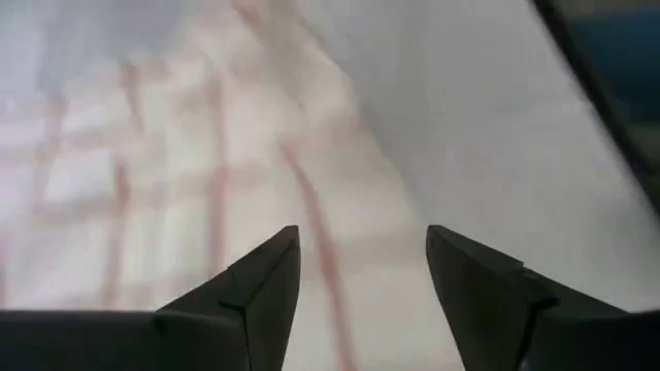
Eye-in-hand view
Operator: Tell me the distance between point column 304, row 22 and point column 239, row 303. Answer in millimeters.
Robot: approx. 233 mm
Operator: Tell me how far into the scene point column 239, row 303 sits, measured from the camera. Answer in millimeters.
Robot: approx. 60 mm
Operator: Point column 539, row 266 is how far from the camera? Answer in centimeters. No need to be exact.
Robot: approx. 16 cm
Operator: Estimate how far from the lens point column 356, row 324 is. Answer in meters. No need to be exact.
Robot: approx. 0.16 m
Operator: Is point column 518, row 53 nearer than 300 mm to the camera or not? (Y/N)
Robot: Y
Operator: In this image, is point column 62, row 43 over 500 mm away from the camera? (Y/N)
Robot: N
